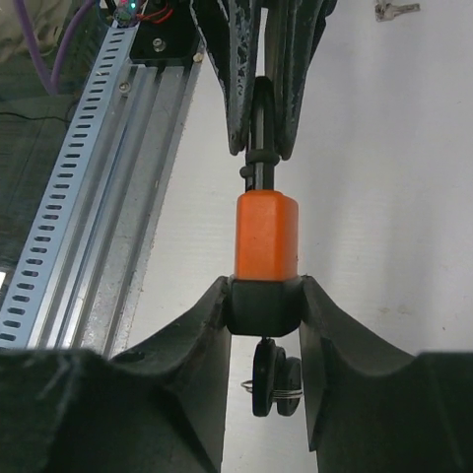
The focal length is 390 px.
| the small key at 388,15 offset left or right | Right by 11 centimeters |
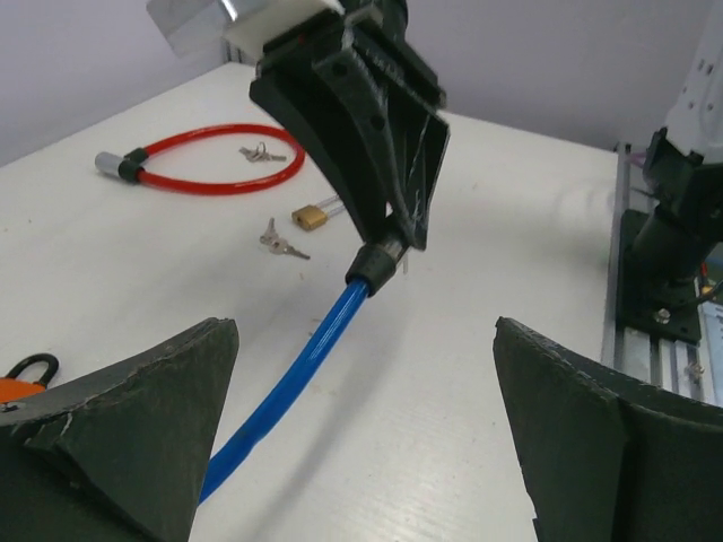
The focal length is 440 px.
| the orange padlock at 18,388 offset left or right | Left by 24 centimeters |
